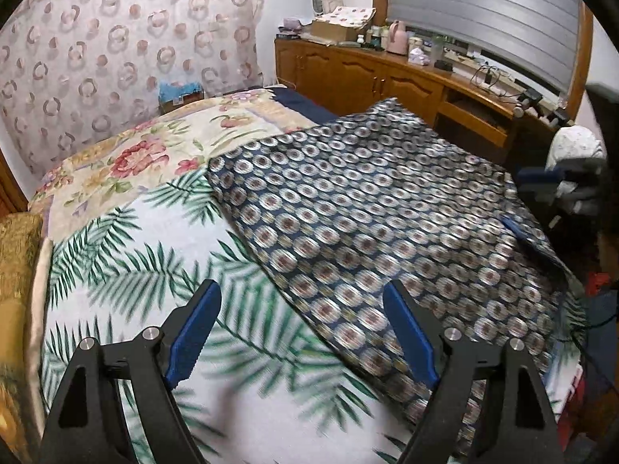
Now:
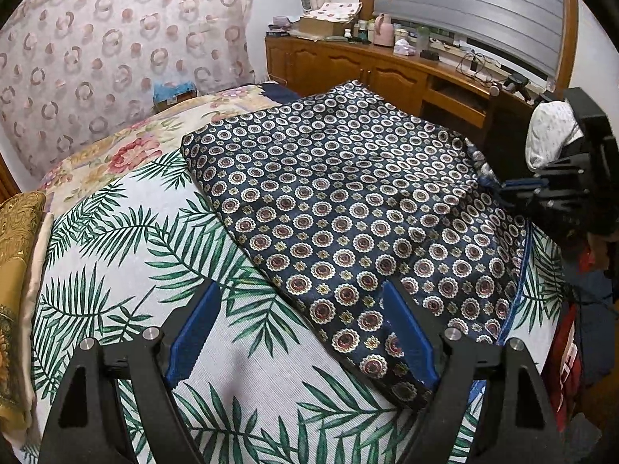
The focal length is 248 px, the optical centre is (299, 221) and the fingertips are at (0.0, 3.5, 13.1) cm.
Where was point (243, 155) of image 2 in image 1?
[289, 191]
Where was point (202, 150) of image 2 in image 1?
[237, 181]
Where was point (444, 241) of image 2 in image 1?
[483, 281]
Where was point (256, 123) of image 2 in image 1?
[295, 147]
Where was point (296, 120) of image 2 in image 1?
[339, 146]
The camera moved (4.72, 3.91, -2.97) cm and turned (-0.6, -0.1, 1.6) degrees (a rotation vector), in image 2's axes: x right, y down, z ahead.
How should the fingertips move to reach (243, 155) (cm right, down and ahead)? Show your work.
Match in image 1: (289, 191)
Lens distortion: small
With the camera's turn undone = (289, 191) rotated by (0.6, 0.1, -1.6) degrees = (289, 189)
Shift in x = 289 - 243 = 46 px
Pixels from centre = 289 - 299 = -10 px
Depth = (focal length * move right - pixels from centre * move ahead) / shift = (248 * 4.72 - (-10) * (-2.97)) / 46 = (1170.56 - 29.7) / 46 = 1140.86 / 46 = 24.8 cm
Right of the camera ~ -5.9 cm
Down from the camera ~ -6.9 cm
Offset = (right, down, depth) - fingertips = (-5.9, -6.9, 24.8) - (0.0, 3.5, 13.1) = (-5.9, -10.4, 11.7) cm
If I closed now, would that point be between the fingertips? no
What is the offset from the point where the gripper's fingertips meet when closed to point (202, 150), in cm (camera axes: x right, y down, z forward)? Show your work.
Match in image 1: (237, 181)
Lens distortion: too large to triangulate
Depth by eye ~ 24.2 cm
Right of the camera ~ -10.4 cm
Down from the camera ~ -7.6 cm
Offset = (right, down, depth) - fingertips = (-10.4, -7.6, 24.2) - (0.0, 3.5, 13.1) = (-10.4, -11.1, 11.1) cm
If I closed now, would that point be between the fingertips? no
